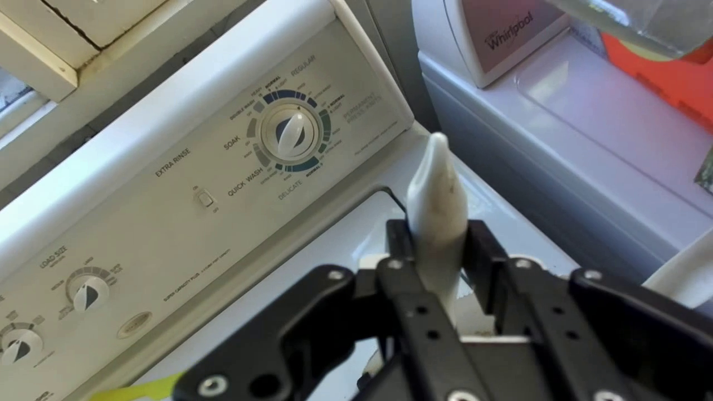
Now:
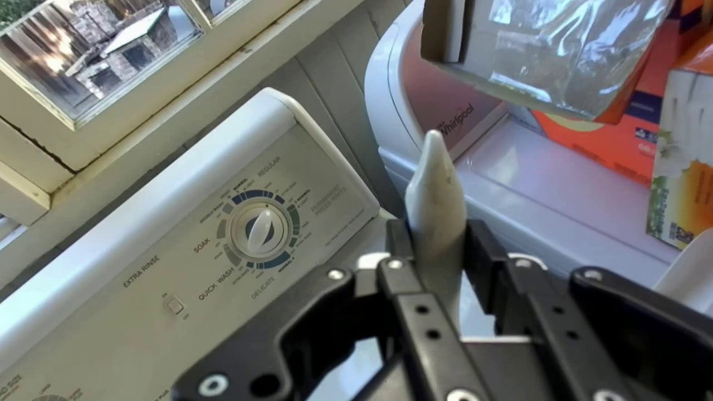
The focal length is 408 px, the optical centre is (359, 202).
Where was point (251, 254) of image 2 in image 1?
[280, 156]
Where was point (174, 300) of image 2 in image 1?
[204, 193]
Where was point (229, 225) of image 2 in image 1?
[259, 125]
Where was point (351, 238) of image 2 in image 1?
[380, 149]
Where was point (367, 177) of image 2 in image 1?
[399, 81]
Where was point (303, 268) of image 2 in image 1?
[329, 177]
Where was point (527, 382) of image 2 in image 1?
on the gripper
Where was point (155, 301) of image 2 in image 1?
[186, 192]
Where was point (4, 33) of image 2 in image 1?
out of view
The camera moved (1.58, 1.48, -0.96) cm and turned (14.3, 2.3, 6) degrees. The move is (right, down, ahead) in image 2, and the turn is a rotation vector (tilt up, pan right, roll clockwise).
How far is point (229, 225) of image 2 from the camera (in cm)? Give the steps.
Match in image 1: (259, 125)
Lens distortion: small
With the camera's turn undone = (259, 125) rotated by (-14.3, -2.3, -6) degrees = (241, 239)
Shift in y = 239 − 225 = 14 px
Pixels from centre = 239 − 202 = 37 px
Depth = (focal length × move down − pixels from centre × move ahead) ÷ shift = (408 × 1.48 − 37 × (-0.96)) ÷ 14 = (603.84 − (-35.52)) ÷ 14 = 639.36 ÷ 14 = 45.7 cm
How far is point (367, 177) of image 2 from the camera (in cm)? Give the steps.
Match in image 1: (399, 81)
Lens distortion: small
With the camera's turn undone = (399, 81) rotated by (-14.3, -2.3, -6) degrees = (374, 184)
Shift in x = 374 − 367 = 7 px, too small to triangulate
Depth by eye ≈ 92.6 cm
